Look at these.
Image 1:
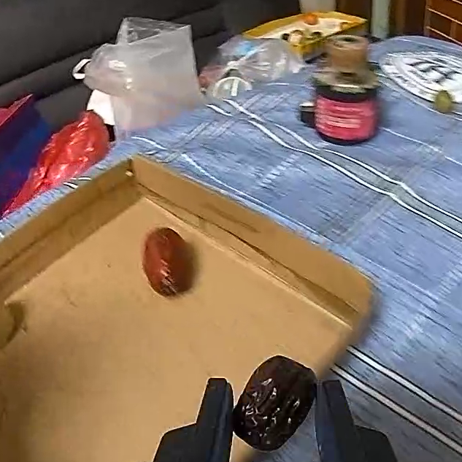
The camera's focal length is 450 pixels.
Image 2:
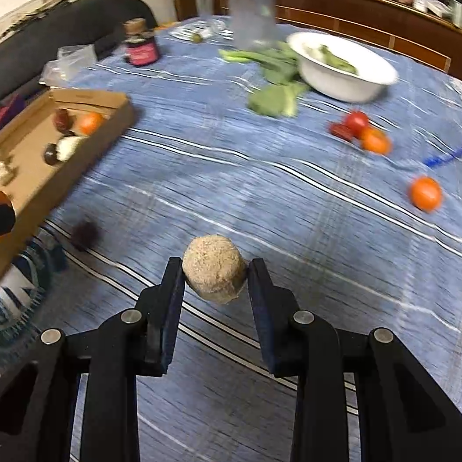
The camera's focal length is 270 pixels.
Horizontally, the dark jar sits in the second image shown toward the left.
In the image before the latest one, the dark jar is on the right.
